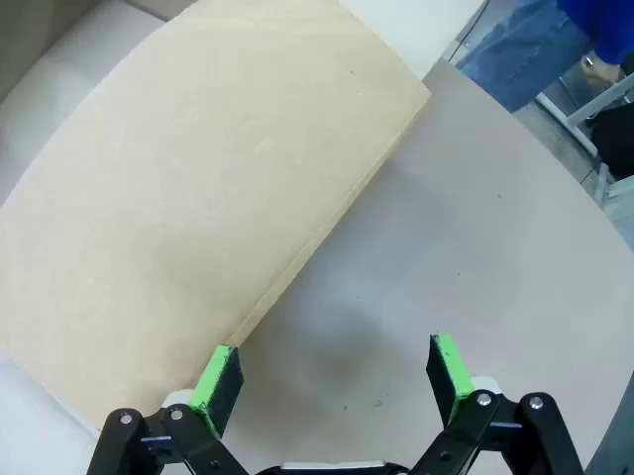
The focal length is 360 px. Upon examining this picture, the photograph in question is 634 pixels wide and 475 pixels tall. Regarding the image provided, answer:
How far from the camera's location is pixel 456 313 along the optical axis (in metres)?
0.271

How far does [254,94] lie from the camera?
14.2 cm

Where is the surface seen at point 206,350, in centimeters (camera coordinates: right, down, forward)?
(-4.7, 4.4, 14.2)

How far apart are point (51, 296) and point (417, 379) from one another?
0.248 m

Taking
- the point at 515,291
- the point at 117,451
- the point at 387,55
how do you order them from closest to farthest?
the point at 117,451
the point at 387,55
the point at 515,291

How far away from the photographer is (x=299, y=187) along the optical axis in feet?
0.498

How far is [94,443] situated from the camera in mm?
134

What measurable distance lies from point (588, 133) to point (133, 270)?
204.4 centimetres

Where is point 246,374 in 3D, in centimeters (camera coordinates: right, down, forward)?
(-5.1, 9.2, 24.3)

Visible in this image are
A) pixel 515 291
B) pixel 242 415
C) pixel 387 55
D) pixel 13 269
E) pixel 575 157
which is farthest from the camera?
pixel 575 157

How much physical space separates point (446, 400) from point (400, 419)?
6.55 inches

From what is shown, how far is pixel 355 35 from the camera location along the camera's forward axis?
156 millimetres

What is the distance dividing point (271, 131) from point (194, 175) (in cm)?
3.7

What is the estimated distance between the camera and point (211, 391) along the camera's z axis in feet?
0.344

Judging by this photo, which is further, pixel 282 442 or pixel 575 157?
pixel 575 157

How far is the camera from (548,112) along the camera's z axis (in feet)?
4.581

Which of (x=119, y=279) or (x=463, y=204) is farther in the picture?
(x=463, y=204)

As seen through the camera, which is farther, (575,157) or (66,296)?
(575,157)

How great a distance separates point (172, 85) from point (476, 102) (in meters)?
0.287

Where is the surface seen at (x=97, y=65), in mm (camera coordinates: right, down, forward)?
(-203, -166, 257)

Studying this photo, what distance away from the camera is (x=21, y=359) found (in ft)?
0.365

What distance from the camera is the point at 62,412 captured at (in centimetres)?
13.2

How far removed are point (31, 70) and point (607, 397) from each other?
2.316ft
